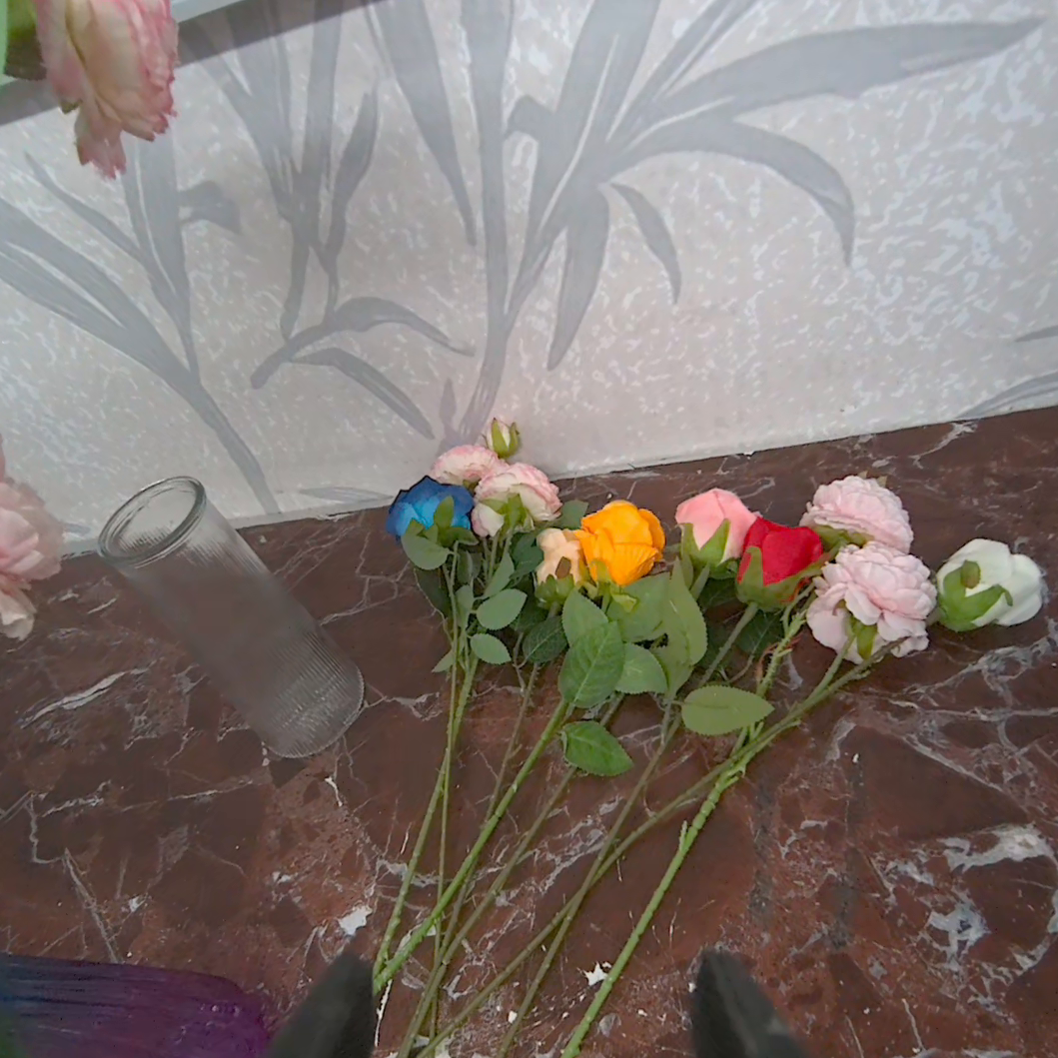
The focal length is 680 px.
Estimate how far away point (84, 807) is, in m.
0.542
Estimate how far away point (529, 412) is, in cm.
62.5
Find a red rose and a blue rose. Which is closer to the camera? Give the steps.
Red rose: pixel (792, 549), depth: about 46.0 cm
Blue rose: pixel (426, 496), depth: about 57.4 cm
Depths: 46.0 < 57.4
Closer: red rose
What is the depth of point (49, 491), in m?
0.760
